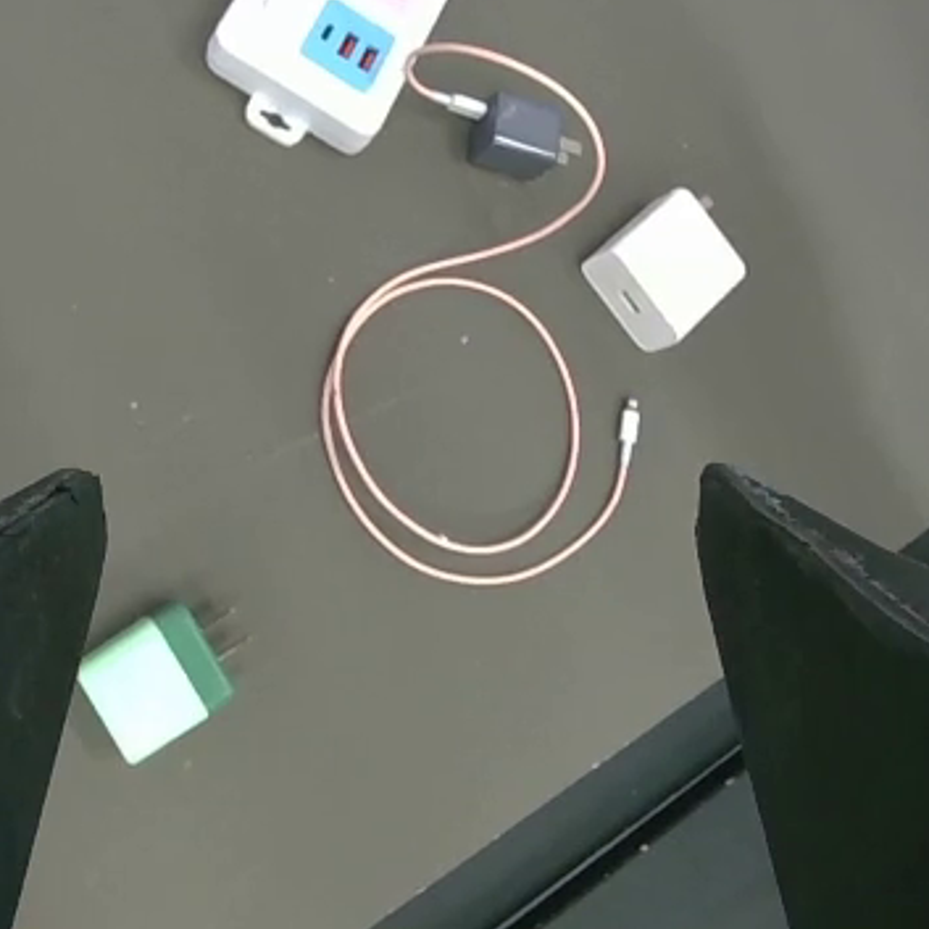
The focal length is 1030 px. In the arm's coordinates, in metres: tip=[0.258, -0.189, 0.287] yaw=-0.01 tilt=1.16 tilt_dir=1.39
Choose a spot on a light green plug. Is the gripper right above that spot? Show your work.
Light green plug: pixel (159, 685)
Spot straight below the gripper: (151, 578)
Offset right in the picture ≈ 0.001 m
Offset up in the picture ≈ -0.038 m
Picture right, in the arm's axes = (cos(yaw), sin(yaw)) = (cos(-0.01), sin(-0.01)) = (1.000, -0.010)
Picture up, in the arm's axes = (-sin(yaw), cos(yaw)) = (0.010, 1.000)
Move = offset right · picture right + offset up · picture up = 0.001 · (1.000, -0.010) + (-0.038) · (0.010, 1.000) = (0.001, -0.038) m
Target = tip + move = (0.258, -0.189) + (0.001, -0.038) = (0.259, -0.227) m
Length of the move = √(0.001² + (-0.038)²) = 0.038 m
Lined up (within 0.02 m)? 0.038 ≥ 0.02, so no
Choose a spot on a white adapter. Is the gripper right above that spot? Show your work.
White adapter: pixel (664, 269)
Spot straight below the gripper: (151, 578)
Offset right in the picture ≈ 0.220 m
Offset up in the picture ≈ 0.141 m
Picture right, in the arm's axes = (cos(yaw), sin(yaw)) = (cos(-0.01), sin(-0.01)) = (1.000, -0.010)
Picture up, in the arm's axes = (-sin(yaw), cos(yaw)) = (0.010, 1.000)
Move = offset right · picture right + offset up · picture up = 0.220 · (1.000, -0.010) + 0.141 · (0.010, 1.000) = (0.221, 0.139) m
Target = tip + move = (0.258, -0.189) + (0.221, 0.139) = (0.479, -0.050) m
Length of the move = √(0.221² + 0.139²) = 0.261 m
Lined up (within 0.02 m)? 0.261 ≥ 0.02, so no
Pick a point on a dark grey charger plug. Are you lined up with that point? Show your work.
Dark grey charger plug: pixel (519, 132)
Spot straight below the gripper: (151, 578)
Offset right in the picture ≈ 0.147 m
Offset up in the picture ≈ 0.197 m
Picture right, in the arm's axes = (cos(yaw), sin(yaw)) = (cos(-0.01), sin(-0.01)) = (1.000, -0.010)
Picture up, in the arm's axes = (-sin(yaw), cos(yaw)) = (0.010, 1.000)
Move = offset right · picture right + offset up · picture up = 0.147 · (1.000, -0.010) + 0.197 · (0.010, 1.000) = (0.149, 0.196) m
Target = tip + move = (0.258, -0.189) + (0.149, 0.196) = (0.407, 0.007) m
Length of the move = √(0.149² + 0.196²) = 0.246 m
Lined up (within 0.02 m)? 0.246 ≥ 0.02, so no
